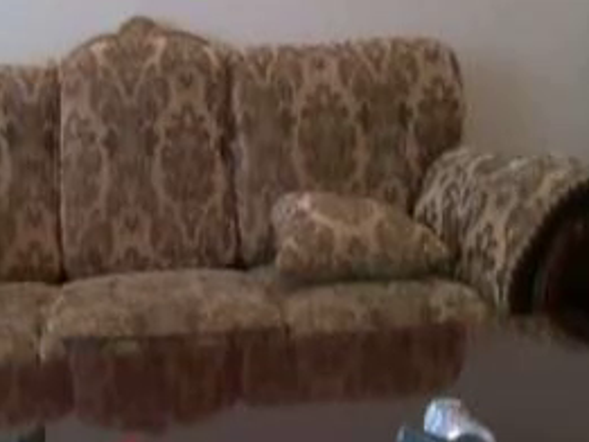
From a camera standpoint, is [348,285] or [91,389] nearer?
[91,389]

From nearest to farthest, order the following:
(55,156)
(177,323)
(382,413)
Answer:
1. (382,413)
2. (177,323)
3. (55,156)

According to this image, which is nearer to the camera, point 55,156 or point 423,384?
point 423,384

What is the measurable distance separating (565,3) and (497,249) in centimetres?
119.5

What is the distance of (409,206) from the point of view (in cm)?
231.8

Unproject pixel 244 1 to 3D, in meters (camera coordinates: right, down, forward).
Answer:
(-0.176, -0.566, 2.515)

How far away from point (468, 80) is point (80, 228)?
4.623 ft

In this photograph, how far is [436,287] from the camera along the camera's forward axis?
1.82 m

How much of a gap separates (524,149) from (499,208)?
0.93 meters

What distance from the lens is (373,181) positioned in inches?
90.67

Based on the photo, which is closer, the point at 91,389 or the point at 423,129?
the point at 91,389

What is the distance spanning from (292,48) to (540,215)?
913 millimetres

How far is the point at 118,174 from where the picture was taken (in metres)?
2.18

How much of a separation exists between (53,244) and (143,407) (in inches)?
48.22

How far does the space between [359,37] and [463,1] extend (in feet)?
1.23

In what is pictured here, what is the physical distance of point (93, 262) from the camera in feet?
6.98

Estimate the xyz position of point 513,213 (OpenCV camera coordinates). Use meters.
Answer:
(0.511, -0.016, 1.857)

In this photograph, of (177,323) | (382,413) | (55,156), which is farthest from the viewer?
(55,156)

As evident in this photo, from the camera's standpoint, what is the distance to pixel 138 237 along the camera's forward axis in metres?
2.16

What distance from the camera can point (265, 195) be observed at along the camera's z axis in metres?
2.24

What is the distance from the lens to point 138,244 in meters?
2.15

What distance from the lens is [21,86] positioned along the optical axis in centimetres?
216.8

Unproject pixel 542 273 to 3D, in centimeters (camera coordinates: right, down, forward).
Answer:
(56.1, 9.0, 180.7)
